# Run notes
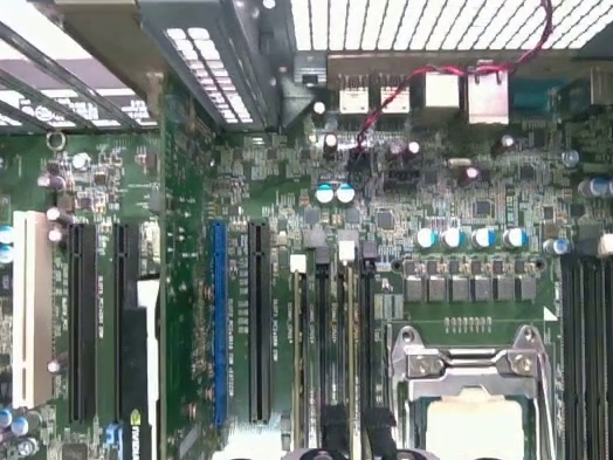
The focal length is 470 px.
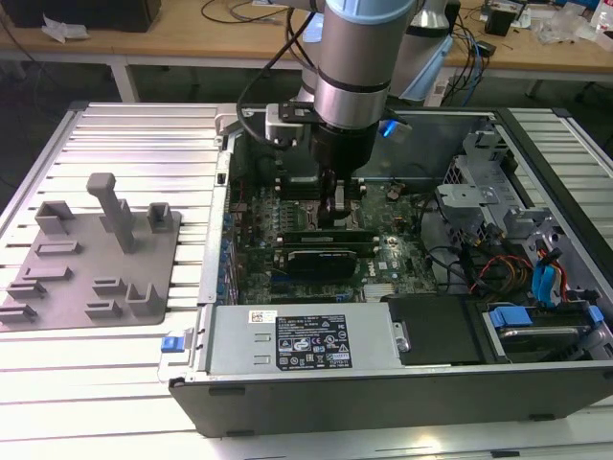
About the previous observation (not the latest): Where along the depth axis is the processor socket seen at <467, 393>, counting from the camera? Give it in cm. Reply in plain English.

The processor socket seen at <467, 393> is at a depth of 20.1 cm.

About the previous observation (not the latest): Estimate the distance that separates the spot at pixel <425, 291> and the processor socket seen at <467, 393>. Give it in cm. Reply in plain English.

The 3D distance between the spot at pixel <425, 291> and the processor socket seen at <467, 393> comes to 4.9 cm.

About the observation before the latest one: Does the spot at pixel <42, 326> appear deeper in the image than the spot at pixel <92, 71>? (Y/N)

Y

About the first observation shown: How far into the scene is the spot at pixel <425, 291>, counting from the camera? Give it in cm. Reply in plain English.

From the lens, the spot at pixel <425, 291> is about 20.9 cm away.

